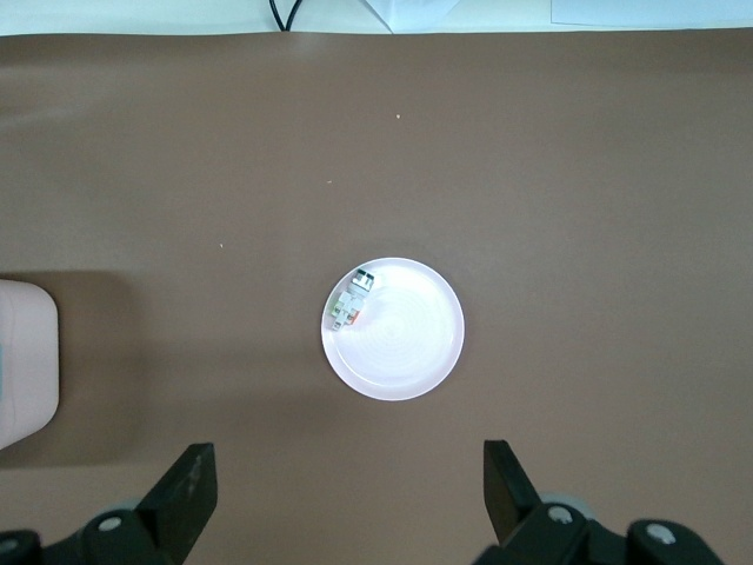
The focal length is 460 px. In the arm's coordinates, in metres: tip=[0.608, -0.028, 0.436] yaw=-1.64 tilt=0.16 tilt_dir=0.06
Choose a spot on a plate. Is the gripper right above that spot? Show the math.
Plate: at (401, 347)
Where the gripper would land: (375, 344)
Offset right in the picture ~ 0.035 m
Offset up in the picture ~ -0.006 m
Picture right, in the arm's axes = (cos(yaw), sin(yaw)) = (cos(-1.64), sin(-1.64)) = (-0.069, -0.998)
Picture up, in the arm's axes = (-sin(yaw), cos(yaw)) = (0.998, -0.069)
Move = offset right * picture right + offset up * picture up = 0.035 * (-0.069, -0.998) + (-0.006) * (0.998, -0.069) = (-0.008, -0.035) m
Goal = tip + move = (0.608, -0.028) + (-0.008, -0.035) = (0.600, -0.063) m
Length of the move = sqrt((-0.008)**2 + (-0.035)**2) = 0.036 m
Lined up (within 0.02 m)? 0.036 >= 0.02, so no
